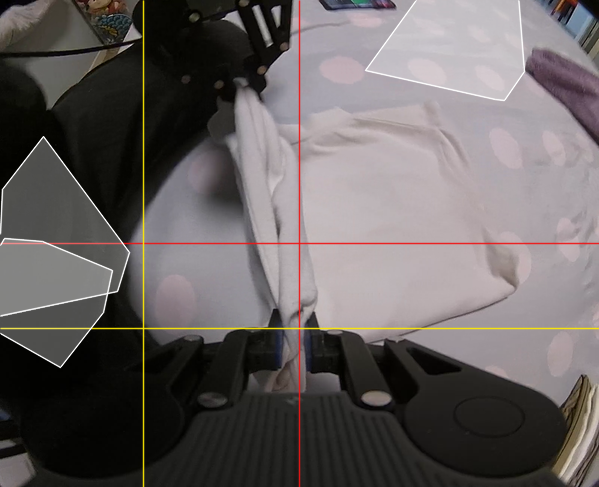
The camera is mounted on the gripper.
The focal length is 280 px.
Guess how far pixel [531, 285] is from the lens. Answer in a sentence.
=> It's 26.5 cm away.
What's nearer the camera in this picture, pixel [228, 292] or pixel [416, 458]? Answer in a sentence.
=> Pixel [416, 458] is the nearer one.
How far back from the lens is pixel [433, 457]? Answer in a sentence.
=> It's roughly 3.6 cm from the lens.
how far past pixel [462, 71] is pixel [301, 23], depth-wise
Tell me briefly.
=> Approximately 5.7 cm.
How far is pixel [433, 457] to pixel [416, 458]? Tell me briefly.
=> About 0.4 cm, straight-line.
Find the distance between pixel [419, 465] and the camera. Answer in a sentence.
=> It's about 3.5 cm away.
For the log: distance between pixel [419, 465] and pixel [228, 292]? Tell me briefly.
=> approx 29.0 cm
